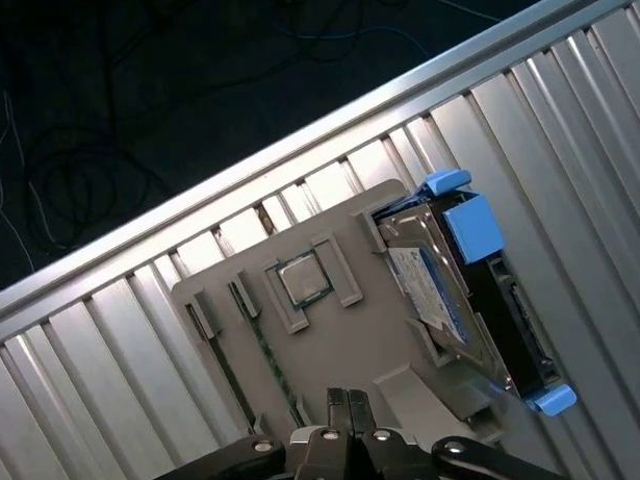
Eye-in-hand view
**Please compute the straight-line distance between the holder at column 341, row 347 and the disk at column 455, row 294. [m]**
0.151

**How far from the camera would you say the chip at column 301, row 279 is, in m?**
0.324

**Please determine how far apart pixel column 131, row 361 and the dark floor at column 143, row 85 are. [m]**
1.072

